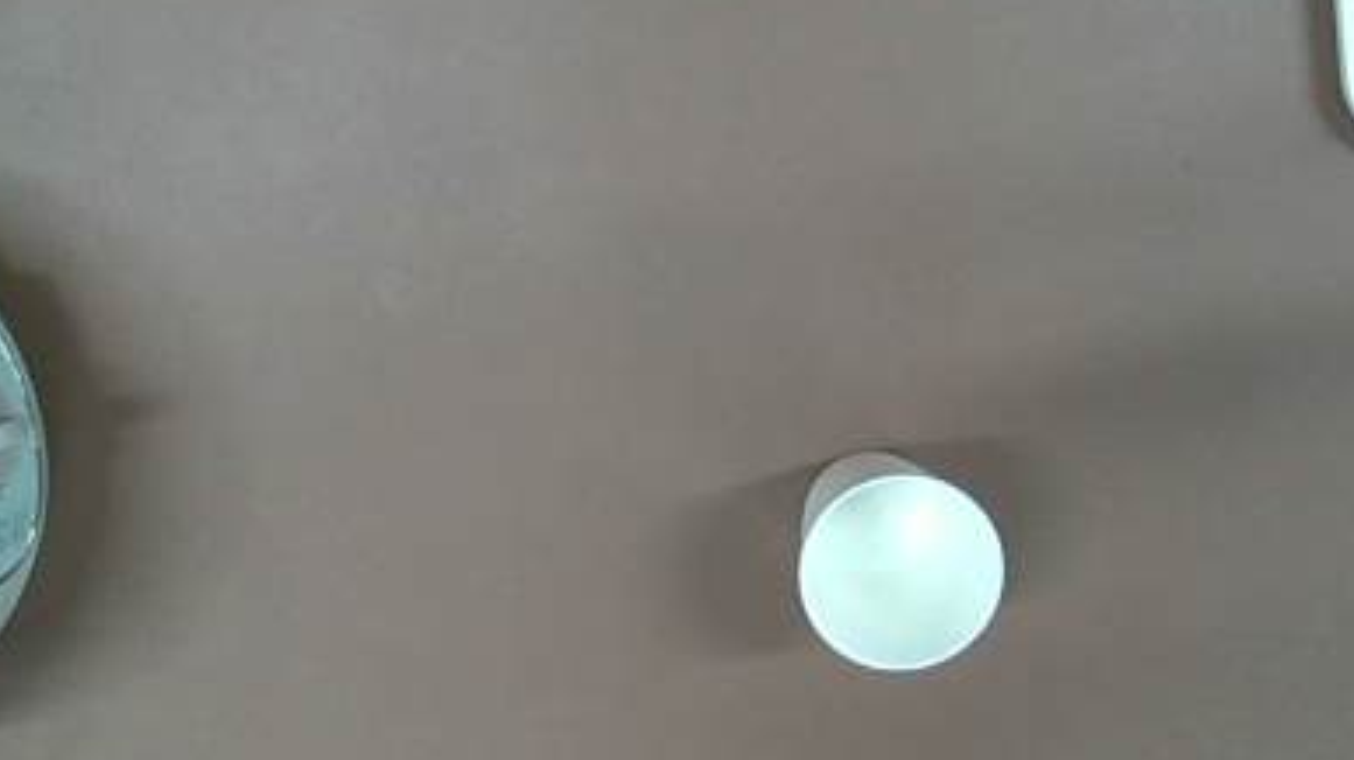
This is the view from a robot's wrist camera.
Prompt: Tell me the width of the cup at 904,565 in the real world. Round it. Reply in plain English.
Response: 0.08 m or so.

